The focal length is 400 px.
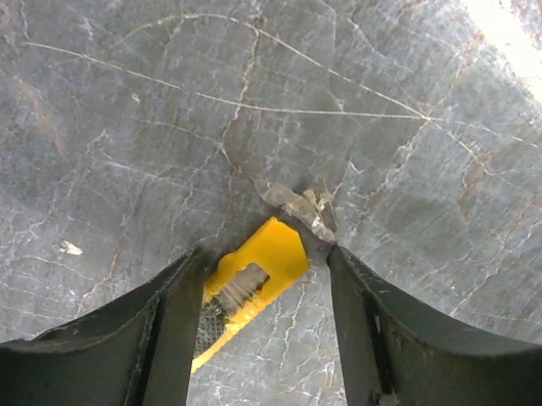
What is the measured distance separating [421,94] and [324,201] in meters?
0.047

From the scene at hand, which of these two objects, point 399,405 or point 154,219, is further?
point 154,219

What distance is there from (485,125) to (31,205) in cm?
15.9

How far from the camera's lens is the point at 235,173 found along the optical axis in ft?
0.451

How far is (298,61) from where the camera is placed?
122 mm

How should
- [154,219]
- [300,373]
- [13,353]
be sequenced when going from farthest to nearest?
[300,373] > [154,219] > [13,353]

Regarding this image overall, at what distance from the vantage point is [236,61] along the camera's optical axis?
0.122 meters

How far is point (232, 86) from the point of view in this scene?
12.5 centimetres

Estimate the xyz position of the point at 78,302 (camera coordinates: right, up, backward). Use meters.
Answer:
(-0.078, -0.040, -0.161)

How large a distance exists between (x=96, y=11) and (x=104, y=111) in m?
0.029

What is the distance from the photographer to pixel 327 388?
181 millimetres

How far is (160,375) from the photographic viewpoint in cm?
9.1

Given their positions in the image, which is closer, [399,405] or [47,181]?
[399,405]

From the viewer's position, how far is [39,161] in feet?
0.445

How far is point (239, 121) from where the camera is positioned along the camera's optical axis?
0.426 feet

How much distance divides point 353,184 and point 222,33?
6.5 cm

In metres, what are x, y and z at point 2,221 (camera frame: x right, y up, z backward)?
(-0.098, -0.007, -0.146)

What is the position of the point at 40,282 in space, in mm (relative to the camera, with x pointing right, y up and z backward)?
(-91, -32, -157)

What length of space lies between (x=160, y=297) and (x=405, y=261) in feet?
0.313

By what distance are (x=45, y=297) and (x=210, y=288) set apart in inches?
2.71

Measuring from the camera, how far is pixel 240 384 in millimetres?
180

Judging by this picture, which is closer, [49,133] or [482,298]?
[49,133]

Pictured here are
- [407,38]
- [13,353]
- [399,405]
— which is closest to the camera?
[13,353]
